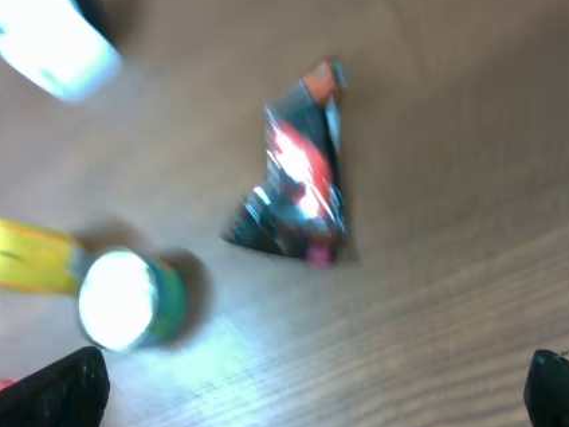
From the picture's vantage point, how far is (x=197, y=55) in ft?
1.337

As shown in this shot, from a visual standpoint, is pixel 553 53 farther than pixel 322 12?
No

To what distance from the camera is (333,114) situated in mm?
313

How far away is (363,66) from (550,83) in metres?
0.127

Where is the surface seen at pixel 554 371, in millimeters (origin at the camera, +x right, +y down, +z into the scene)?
(52, 30, 80)

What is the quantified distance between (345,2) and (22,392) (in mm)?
345

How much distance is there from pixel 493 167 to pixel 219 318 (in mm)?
211

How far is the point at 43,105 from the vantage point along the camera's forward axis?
511 millimetres

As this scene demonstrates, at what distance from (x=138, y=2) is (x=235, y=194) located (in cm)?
27.8

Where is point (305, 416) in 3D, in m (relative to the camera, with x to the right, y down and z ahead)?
(0.013, 0.126, 0.269)

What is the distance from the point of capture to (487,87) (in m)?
0.266

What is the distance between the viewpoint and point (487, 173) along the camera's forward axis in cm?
25.2

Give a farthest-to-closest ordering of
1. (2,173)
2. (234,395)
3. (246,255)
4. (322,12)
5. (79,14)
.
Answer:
(2,173)
(79,14)
(322,12)
(246,255)
(234,395)

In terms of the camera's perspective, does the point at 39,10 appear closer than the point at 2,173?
Yes

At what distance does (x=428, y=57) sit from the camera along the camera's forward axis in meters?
0.292

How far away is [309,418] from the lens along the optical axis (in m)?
0.267

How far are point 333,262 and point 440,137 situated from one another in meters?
0.107

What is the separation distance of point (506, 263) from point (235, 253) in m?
0.185

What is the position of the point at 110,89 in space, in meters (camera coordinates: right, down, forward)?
(-0.177, -0.127, 0.458)

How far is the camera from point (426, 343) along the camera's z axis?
246 millimetres

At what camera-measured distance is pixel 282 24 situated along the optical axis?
0.368 meters

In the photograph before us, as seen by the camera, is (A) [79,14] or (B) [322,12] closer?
(B) [322,12]

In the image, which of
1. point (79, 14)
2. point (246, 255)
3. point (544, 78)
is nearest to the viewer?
point (544, 78)
